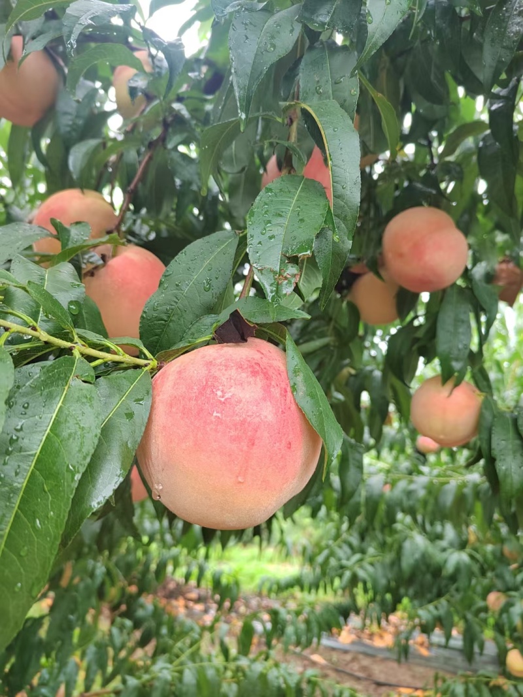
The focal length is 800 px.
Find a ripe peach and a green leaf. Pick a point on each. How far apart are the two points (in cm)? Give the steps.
Ripe peach: at (227, 436), depth ≈ 34.6 cm
Green leaf: at (112, 443), depth ≈ 33.5 cm
Difference across the image ≈ 4.8 cm
Depth difference = 34.6 − 33.5 = 1.1 cm
Straight-line distance = √(difference across the image² + depth difference²) = √(4.8² + 1.1²) = 4.9 cm
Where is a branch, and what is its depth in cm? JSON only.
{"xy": [140, 175], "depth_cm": 61.1}
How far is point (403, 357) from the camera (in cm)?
73.8
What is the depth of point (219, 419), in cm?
34.7
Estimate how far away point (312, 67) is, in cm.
44.5
